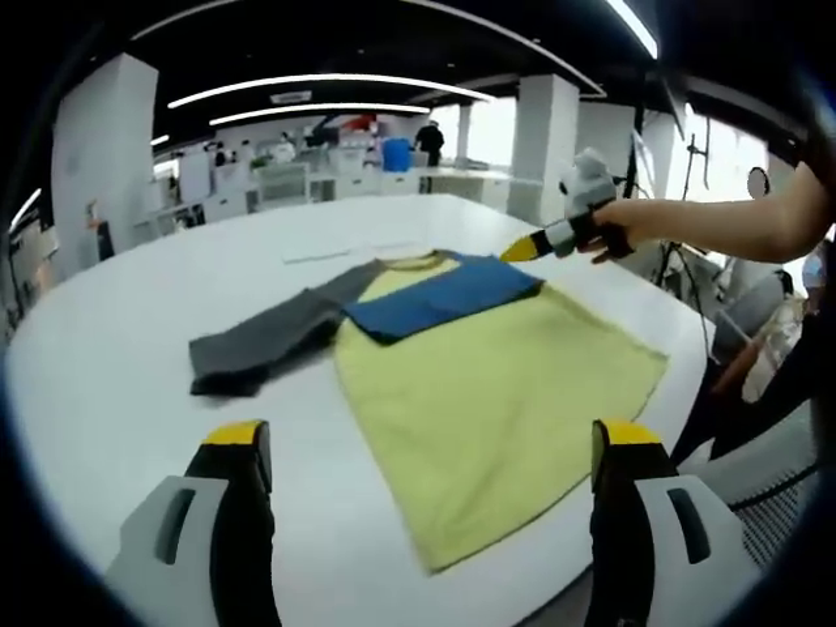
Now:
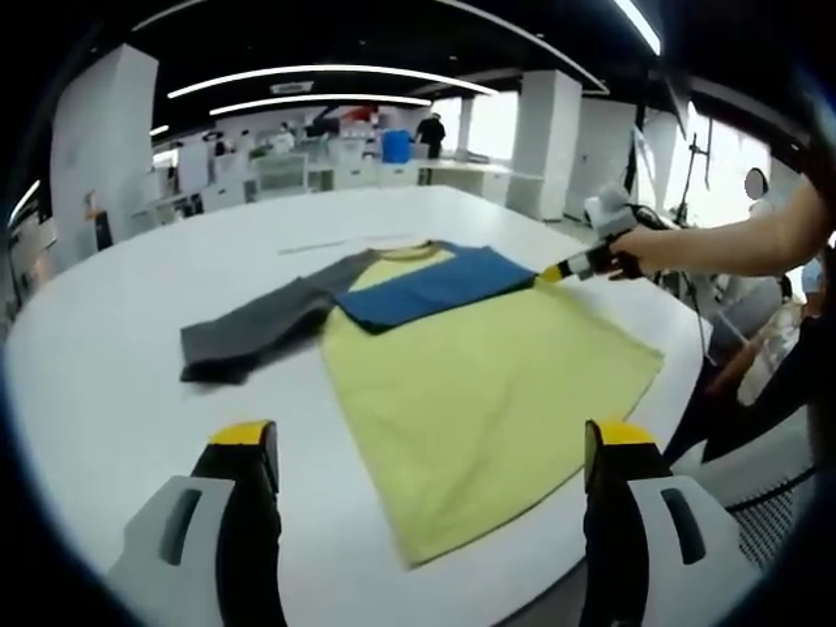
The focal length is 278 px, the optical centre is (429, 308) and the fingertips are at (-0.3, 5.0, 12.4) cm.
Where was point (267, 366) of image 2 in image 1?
[278, 378]
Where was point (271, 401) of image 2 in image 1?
[283, 412]
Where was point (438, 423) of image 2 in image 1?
[452, 431]
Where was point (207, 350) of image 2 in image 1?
[216, 363]
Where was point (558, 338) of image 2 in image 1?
[565, 345]
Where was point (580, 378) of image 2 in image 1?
[588, 383]
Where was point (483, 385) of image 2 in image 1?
[495, 393]
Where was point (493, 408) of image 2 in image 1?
[505, 414]
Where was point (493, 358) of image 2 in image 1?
[503, 366]
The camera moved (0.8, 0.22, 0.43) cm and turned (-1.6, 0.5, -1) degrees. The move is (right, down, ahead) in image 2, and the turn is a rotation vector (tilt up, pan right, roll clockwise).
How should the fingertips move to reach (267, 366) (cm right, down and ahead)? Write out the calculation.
Same point in image 1: (278, 378)
Lens distortion: too large to triangulate
Estimated depth ≈ 23.8 cm
Right of the camera ≈ -16.2 cm
Down from the camera ≈ 5.8 cm
Offset = (right, down, depth) - fingertips = (-16.2, 5.8, 23.8) - (-0.3, 5.0, 12.4) = (-15.9, 0.8, 11.4) cm
Is that point where the fingertips would close? no
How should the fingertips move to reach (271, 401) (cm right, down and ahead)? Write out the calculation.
Same point in image 1: (283, 412)
Lens distortion: too large to triangulate
Estimated depth ≈ 20.5 cm
Right of the camera ≈ -14.0 cm
Down from the camera ≈ 8.2 cm
Offset = (right, down, depth) - fingertips = (-14.0, 8.2, 20.5) - (-0.3, 5.0, 12.4) = (-13.7, 3.2, 8.1) cm
Is that point where the fingertips would close? no
